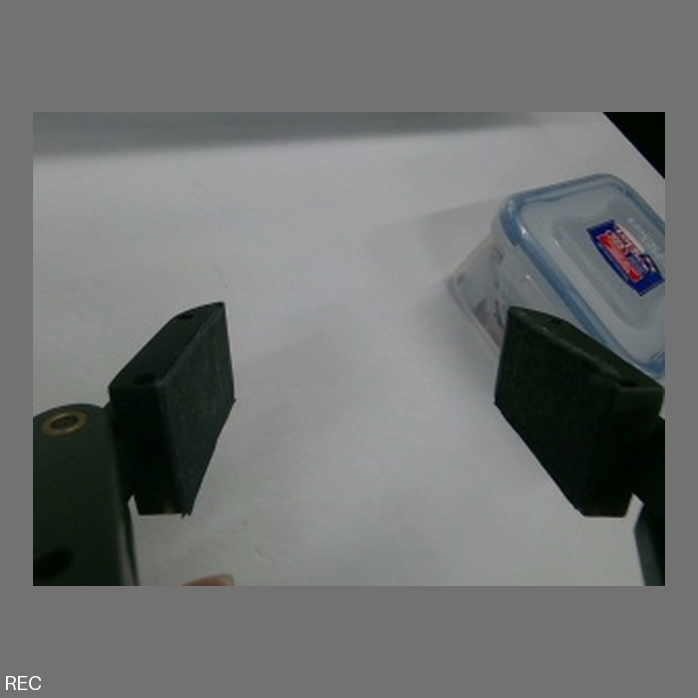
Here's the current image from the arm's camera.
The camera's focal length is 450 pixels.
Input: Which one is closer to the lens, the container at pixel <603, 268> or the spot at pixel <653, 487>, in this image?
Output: spot at pixel <653, 487>
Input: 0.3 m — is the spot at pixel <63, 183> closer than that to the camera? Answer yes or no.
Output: Yes.
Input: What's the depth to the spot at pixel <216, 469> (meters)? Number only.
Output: 0.131
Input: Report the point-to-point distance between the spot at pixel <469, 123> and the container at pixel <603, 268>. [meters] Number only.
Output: 0.180
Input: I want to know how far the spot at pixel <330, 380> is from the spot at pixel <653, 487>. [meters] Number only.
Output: 0.107
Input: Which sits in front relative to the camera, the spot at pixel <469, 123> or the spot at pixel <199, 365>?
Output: spot at pixel <199, 365>
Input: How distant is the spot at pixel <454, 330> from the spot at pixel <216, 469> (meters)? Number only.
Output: 0.122
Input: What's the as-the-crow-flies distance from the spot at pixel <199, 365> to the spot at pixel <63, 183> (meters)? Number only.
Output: 0.118
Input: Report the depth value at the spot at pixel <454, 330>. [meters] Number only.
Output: 0.205
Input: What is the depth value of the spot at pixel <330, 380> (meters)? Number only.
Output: 0.163
